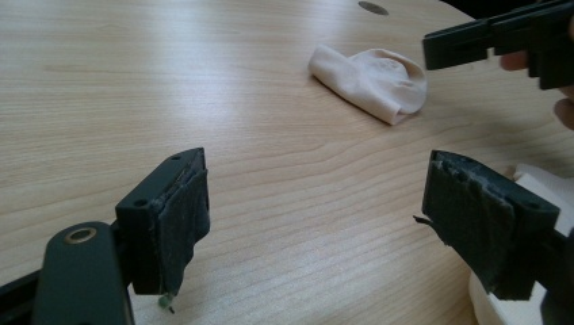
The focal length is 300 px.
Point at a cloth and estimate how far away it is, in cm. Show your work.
Location: (375, 77)
Opposite edges: (315, 49), (423, 103)
Span in the image = √((423 − 315)² + (103 − 49)²) = 121 px
Real span ≈ 9.9 cm
Depth = focal length × real span ÷ span in the image = 300 × 9.9 ÷ 121 = 24.5 cm
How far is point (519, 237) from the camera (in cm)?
6.5
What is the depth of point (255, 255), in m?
0.126
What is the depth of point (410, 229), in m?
0.156
